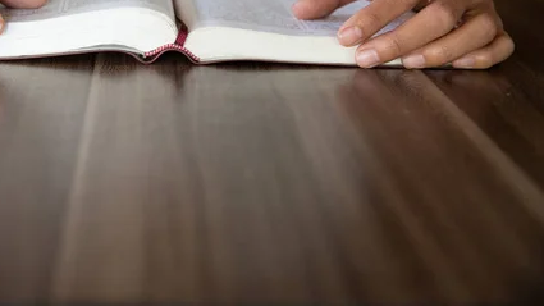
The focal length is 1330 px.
Input: Tell me the distance between point x=154, y=16 and the open book at x=167, y=12. Answer in cm.
Output: 1.2cm
Input: Depth of the open book from the viewer, in cm?
Output: 83.6cm
Input: How far does the camera sit from point x=9, y=51, in cm?
Output: 83.6cm
Input: Depth reading at point x=484, y=112, in cm?
Output: 79.2cm
Input: I want to know how far point x=154, y=16 is from the camera. Answer in cm.
Output: 82.7cm
Input: Please determine how far apart point x=543, y=106 and point x=9, y=51 are. Answer in cm.
Output: 32.8cm
Input: Taking 50cm as the threshold, is point x=543, y=106 beyond it from the camera?
Output: yes
